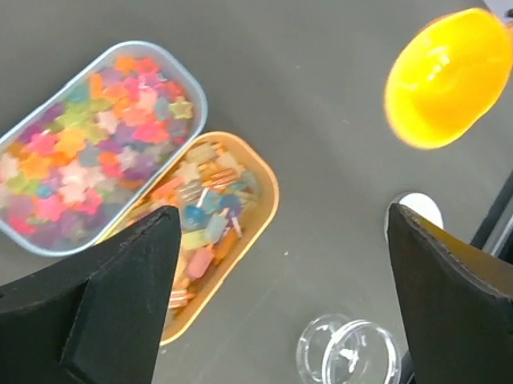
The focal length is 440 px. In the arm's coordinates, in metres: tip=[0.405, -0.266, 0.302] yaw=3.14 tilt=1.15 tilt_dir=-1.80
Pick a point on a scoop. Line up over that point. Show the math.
Scoop: pixel (448, 78)
Going straight down, the gripper lands at: (147, 243)
Gap right in the image ≈ 0.129 m
Gap up in the image ≈ 0.089 m
Image right, in the arm's axes = (cos(yaw), sin(yaw)) = (cos(3.14), sin(3.14)) = (-1.000, 0.002)
Image up, in the arm's axes = (-sin(yaw), cos(yaw)) = (-0.002, -1.000)
Move = gap right * image right + gap up * image up = 0.129 * (-1.000, 0.002) + 0.089 * (-0.002, -1.000) = (-0.129, -0.089) m
New position = tip + move = (0.405, -0.266) + (-0.129, -0.089) = (0.276, -0.355) m
Distance to move = sqrt((-0.129)^2 + (-0.089)^2) = 0.157 m
Lined up to begin with (within 0.02 m)? 0.157 >= 0.02, so no
